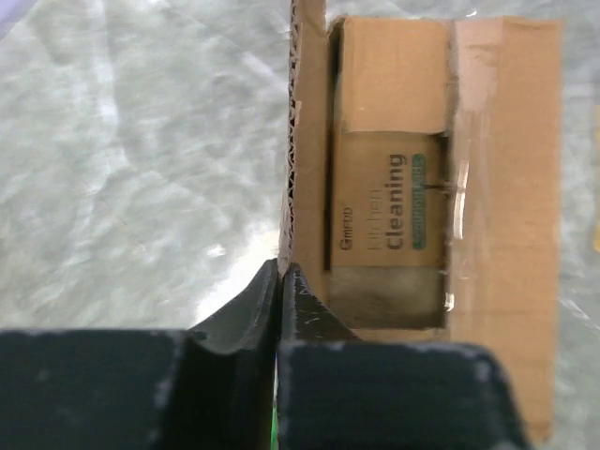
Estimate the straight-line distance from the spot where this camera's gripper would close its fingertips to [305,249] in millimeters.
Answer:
17

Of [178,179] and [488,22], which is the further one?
[178,179]

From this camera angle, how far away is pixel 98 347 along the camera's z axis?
0.033 metres

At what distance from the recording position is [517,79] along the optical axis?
0.170 meters

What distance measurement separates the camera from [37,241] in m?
0.320

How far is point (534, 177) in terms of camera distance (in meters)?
0.171

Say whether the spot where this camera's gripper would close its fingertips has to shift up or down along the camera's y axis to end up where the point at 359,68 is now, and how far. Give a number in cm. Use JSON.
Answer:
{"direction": "up", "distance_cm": 9.5}

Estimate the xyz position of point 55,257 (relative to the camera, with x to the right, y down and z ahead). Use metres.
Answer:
(-0.214, 0.026, 0.320)

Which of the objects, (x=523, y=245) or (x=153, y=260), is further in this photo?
(x=153, y=260)

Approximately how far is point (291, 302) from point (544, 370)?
0.143m

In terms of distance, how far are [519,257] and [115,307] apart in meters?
0.308

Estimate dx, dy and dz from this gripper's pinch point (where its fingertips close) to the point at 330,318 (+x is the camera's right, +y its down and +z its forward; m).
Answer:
(0.014, 0.004, -0.060)

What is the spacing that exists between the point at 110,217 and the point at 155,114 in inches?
3.87

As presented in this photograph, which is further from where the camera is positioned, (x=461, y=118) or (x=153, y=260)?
(x=153, y=260)

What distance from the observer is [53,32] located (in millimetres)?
320

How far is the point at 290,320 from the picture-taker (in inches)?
3.44

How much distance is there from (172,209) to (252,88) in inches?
4.95

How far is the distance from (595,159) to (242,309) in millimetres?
352

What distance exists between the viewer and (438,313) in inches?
7.18

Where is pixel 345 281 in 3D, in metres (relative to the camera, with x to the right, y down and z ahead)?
(0.024, 0.028, 0.187)

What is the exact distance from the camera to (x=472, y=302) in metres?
0.172

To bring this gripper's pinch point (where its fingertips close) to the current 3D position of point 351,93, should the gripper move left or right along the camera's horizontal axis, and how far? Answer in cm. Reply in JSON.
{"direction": "right", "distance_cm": 3.2}

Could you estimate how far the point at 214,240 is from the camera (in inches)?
12.47

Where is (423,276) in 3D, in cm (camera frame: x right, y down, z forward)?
(6.2, 2.4, 18.3)

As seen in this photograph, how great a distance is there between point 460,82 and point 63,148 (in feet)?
1.050
